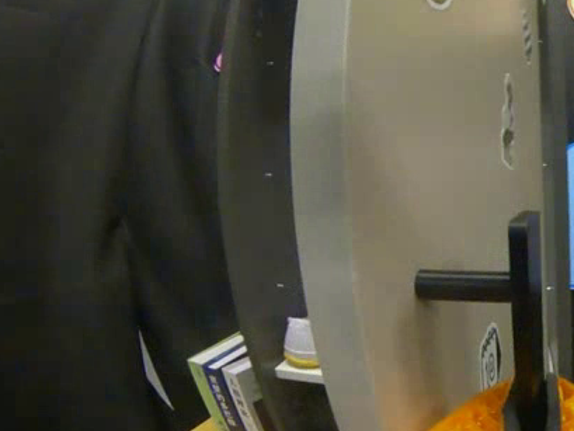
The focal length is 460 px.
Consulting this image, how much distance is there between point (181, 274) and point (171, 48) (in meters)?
0.351

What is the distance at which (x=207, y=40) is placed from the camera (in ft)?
1.978

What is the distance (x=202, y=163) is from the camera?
2.002 ft

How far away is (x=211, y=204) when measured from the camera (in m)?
0.607

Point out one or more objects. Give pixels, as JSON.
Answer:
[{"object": "shoe cabinet door", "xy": [399, 139]}]

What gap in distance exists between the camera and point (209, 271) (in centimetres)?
61.6

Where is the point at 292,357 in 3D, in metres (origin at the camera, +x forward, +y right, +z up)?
(0.288, -0.004, -0.101)

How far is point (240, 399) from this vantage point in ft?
1.308

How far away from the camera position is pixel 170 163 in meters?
0.632

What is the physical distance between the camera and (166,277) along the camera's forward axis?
2.128 feet

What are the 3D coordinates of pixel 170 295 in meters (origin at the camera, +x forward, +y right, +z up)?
(0.649, -0.181, -0.124)

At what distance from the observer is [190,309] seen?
63.8cm
